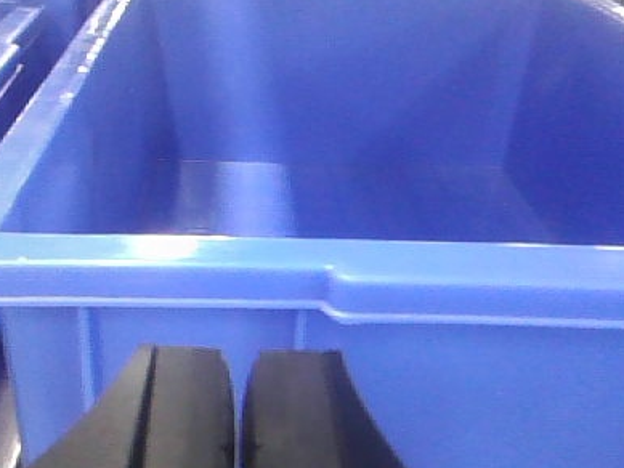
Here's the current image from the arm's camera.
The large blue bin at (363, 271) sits 21.9 centimetres from the camera.
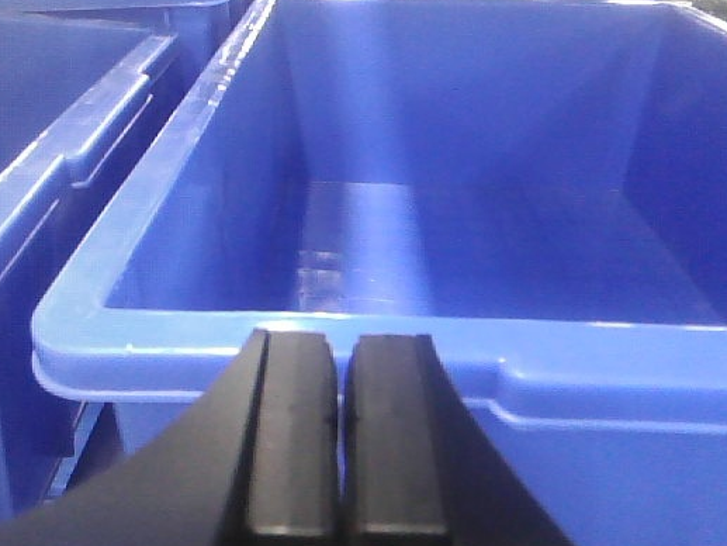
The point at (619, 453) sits 17.7 centimetres from the camera.
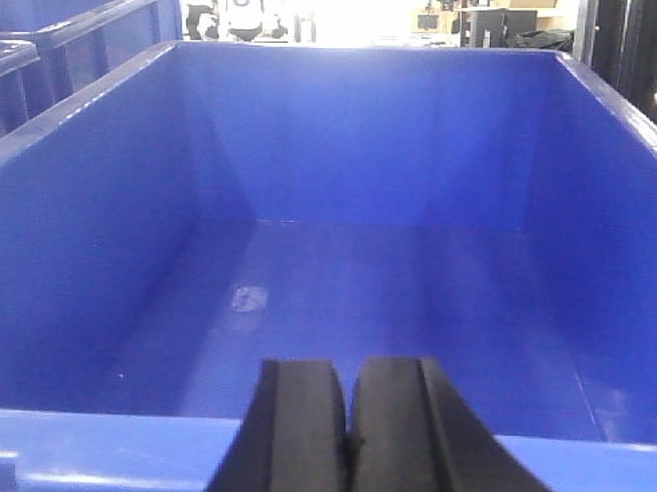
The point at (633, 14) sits 82.5 centimetres from the camera.
